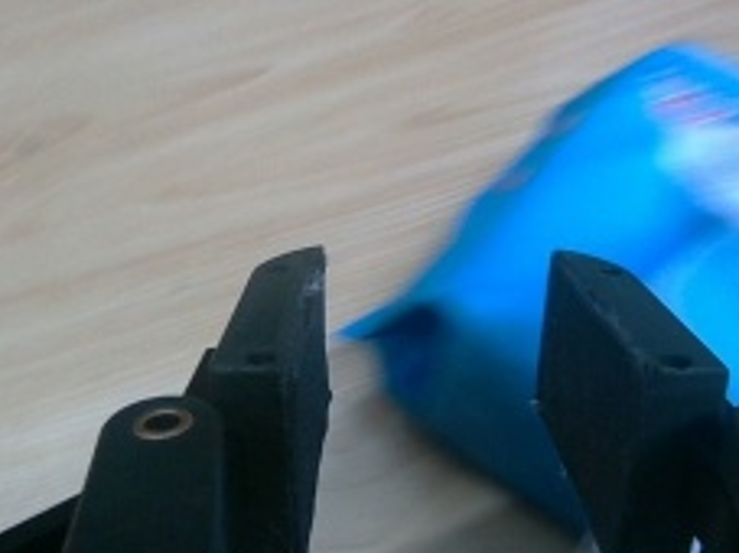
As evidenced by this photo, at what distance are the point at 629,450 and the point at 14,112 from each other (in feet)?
0.871

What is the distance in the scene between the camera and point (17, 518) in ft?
0.575

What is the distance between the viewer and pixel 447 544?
0.169 meters

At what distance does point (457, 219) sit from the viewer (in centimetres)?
23.2

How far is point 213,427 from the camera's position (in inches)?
2.75

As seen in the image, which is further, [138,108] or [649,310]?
[138,108]

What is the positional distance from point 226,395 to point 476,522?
0.116 m

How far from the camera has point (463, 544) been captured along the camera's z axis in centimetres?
16.9

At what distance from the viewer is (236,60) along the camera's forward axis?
28.5cm

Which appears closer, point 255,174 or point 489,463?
point 489,463

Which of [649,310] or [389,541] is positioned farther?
[389,541]

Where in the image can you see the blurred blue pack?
(659, 287)

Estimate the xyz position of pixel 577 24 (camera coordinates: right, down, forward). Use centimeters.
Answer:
(8.7, -10.6, 29.6)

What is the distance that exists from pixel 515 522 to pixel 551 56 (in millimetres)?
189

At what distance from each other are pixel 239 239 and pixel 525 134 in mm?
109

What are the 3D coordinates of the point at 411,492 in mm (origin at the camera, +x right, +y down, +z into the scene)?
(11, 55, 177)

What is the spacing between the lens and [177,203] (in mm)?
238

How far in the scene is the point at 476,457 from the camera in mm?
175
